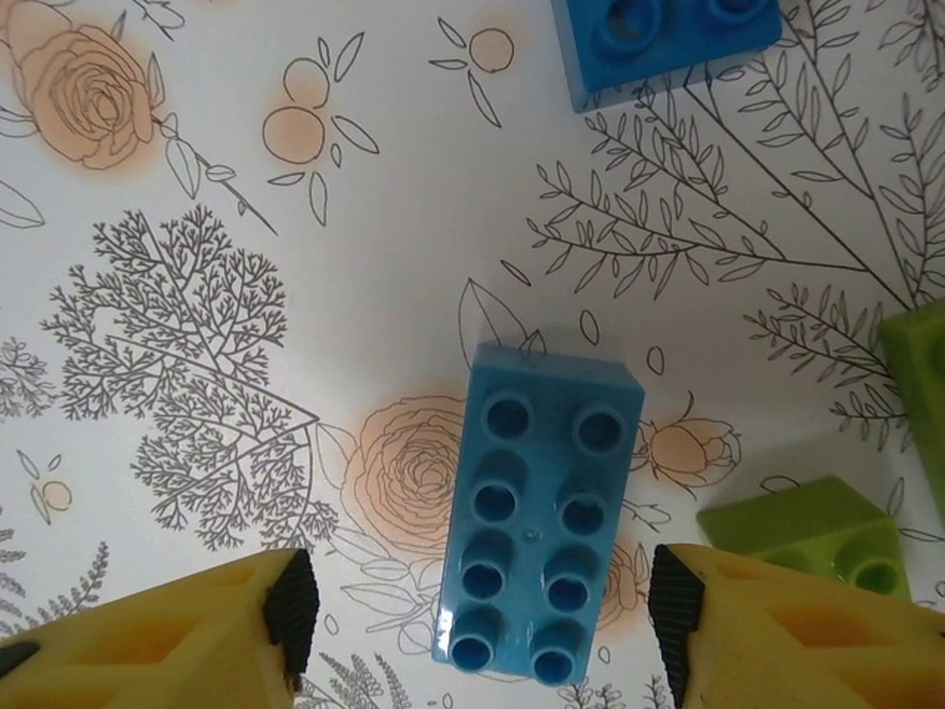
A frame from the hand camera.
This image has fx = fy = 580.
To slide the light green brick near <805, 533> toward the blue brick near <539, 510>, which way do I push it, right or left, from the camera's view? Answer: left
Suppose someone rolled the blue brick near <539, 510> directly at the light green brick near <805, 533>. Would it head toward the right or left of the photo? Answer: right
